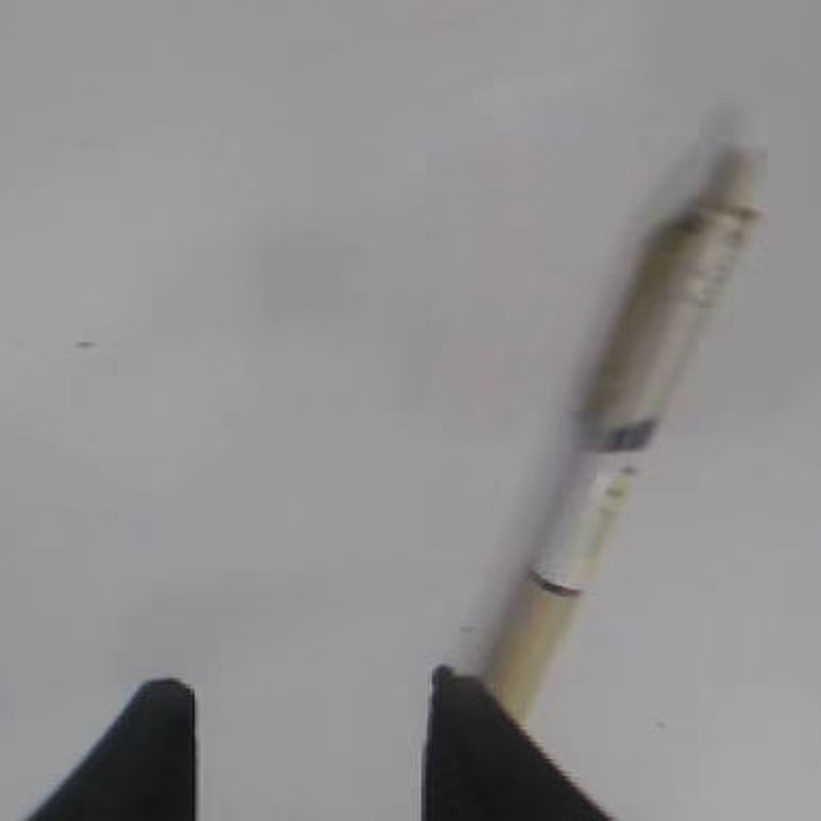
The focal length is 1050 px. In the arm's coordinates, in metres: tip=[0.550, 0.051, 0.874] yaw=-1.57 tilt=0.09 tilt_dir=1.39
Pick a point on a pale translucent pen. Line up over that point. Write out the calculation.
Pale translucent pen: pixel (689, 261)
Where the gripper would land: (348, 448)
Offset right in the picture ~ 0.063 m
Offset up in the picture ~ 0.042 m
Picture right, in the arm's axes = (cos(yaw), sin(yaw)) = (cos(-1.57), sin(-1.57)) = (0.001, -1.000)
Picture up, in the arm's axes = (-sin(yaw), cos(yaw)) = (1.000, 0.001)
Move = offset right * picture right + offset up * picture up = 0.063 * (0.001, -1.000) + 0.042 * (1.000, 0.001) = (0.042, -0.063) m
Target = tip + move = (0.550, 0.051) + (0.042, -0.063) = (0.592, -0.012) m
Distance to move = sqrt(0.042**2 + (-0.063)**2) = 0.076 m
Lined up to begin with (within 0.02 m)? 0.076 >= 0.02, so no
